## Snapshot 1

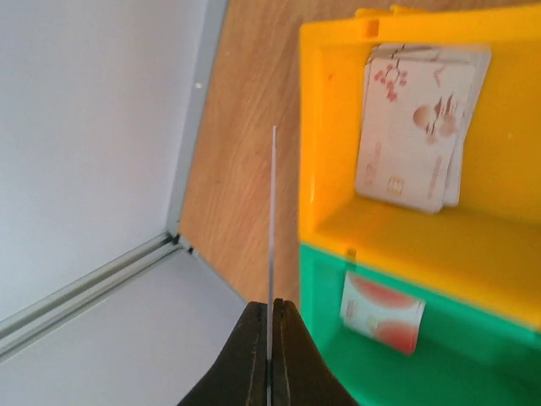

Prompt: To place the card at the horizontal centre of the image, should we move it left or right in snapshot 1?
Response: left

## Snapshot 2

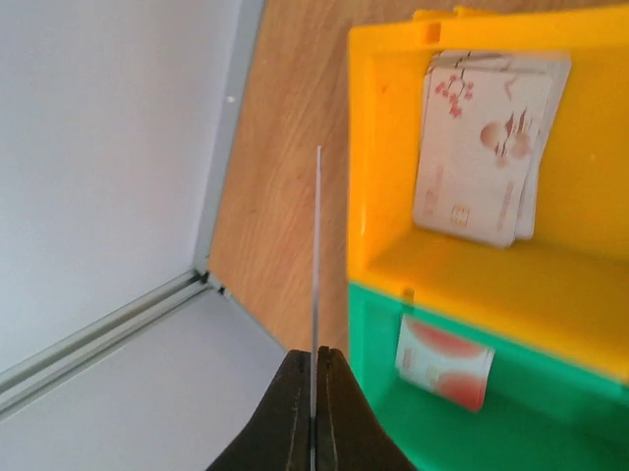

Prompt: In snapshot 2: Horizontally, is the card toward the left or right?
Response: right

